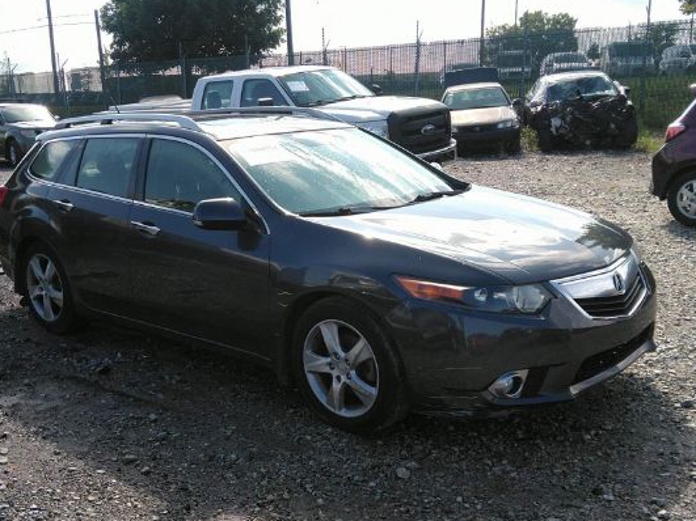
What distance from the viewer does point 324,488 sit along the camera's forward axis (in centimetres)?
410

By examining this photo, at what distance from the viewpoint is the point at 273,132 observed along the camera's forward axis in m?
5.80

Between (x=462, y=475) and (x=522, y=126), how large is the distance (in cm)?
1855

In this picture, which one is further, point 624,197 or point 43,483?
point 624,197

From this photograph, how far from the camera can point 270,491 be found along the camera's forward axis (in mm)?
4086

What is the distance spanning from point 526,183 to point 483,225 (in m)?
10.2

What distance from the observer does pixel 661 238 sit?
9.81 m

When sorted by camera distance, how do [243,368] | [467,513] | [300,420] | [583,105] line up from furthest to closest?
[583,105], [243,368], [300,420], [467,513]

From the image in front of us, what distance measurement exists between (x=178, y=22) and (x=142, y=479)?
4185 cm

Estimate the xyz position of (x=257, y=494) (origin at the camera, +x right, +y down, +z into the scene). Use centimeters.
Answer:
(-43, 111, 406)

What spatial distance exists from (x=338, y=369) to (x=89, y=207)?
2489mm

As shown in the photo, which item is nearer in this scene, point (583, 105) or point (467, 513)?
point (467, 513)

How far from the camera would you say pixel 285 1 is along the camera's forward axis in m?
40.4

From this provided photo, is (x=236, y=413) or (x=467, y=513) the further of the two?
(x=236, y=413)

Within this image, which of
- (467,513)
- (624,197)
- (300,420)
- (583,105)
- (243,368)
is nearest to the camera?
(467,513)

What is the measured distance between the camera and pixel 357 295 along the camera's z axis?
4469 millimetres

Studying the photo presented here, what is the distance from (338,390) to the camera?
15.2 ft

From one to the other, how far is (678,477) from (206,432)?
2425 millimetres

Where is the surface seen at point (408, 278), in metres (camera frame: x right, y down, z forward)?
(0.30, 0.09, 4.35)

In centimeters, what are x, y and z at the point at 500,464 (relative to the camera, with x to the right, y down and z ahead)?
(75, 100, 430)

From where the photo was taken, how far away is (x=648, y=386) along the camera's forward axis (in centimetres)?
526

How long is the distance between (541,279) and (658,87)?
1999cm

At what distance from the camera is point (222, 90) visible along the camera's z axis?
14.4 meters
